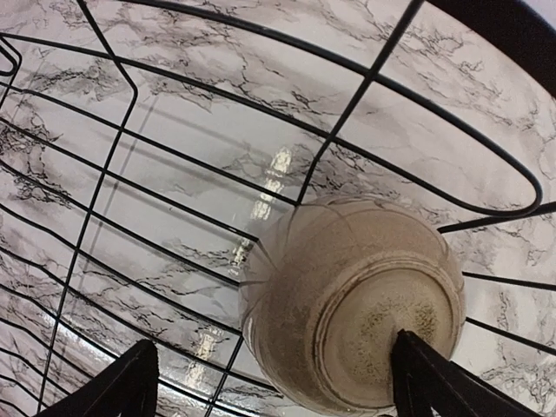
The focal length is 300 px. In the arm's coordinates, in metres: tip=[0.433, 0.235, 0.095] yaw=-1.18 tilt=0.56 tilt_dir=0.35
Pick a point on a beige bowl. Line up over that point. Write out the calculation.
Beige bowl: pixel (348, 271)
Where the gripper would land: (273, 348)
Offset right in the image ≈ 0.025 m
Offset up in the image ≈ 0.031 m
Image right, in the arm's axes = (cos(yaw), sin(yaw)) = (cos(-1.18), sin(-1.18)) = (0.381, -0.925)
Image up, in the arm's axes = (-sin(yaw), cos(yaw)) = (0.925, 0.381)
Move = offset right * image right + offset up * image up = 0.025 * (0.381, -0.925) + 0.031 * (0.925, 0.381) = (0.038, -0.011) m
New position = tip + move = (0.433, 0.235) + (0.038, -0.011) = (0.471, 0.224) m
Distance to move = sqrt(0.038^2 + (-0.011)^2) = 0.040 m
Lined up before the move (within 0.02 m)? 0.040 >= 0.02, so no
